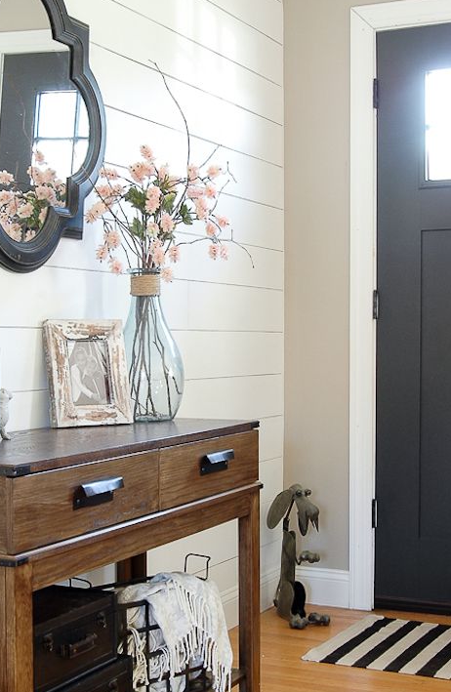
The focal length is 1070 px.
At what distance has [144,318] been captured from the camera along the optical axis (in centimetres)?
280

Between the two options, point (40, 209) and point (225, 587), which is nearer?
point (40, 209)

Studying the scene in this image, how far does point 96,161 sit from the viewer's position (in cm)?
285

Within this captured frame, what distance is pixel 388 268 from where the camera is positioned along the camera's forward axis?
3.99 metres

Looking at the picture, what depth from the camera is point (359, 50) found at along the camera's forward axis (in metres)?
4.03

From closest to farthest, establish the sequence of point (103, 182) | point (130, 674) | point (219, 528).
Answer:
1. point (130, 674)
2. point (103, 182)
3. point (219, 528)

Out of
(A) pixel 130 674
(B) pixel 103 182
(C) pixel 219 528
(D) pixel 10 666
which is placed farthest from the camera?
(C) pixel 219 528

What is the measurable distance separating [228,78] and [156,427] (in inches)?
62.4

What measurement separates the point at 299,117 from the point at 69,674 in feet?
8.39

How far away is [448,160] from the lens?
3.89 metres

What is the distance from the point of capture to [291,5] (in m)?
4.15

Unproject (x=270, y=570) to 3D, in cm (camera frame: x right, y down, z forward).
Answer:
(17, 85, 402)

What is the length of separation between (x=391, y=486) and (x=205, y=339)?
99 centimetres

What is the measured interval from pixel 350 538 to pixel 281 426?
19.8 inches

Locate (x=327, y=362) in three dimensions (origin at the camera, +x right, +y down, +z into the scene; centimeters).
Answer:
(39, 6, 408)

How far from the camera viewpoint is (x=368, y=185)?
158 inches

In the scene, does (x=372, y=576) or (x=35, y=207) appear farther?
(x=372, y=576)

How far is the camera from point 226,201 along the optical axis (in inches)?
146

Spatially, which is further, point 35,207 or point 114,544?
point 35,207

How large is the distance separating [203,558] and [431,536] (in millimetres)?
930

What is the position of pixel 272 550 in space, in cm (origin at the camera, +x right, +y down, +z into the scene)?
(18, 78, 405)

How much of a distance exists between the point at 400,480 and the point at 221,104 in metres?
1.51

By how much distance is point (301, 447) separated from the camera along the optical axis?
4129 millimetres
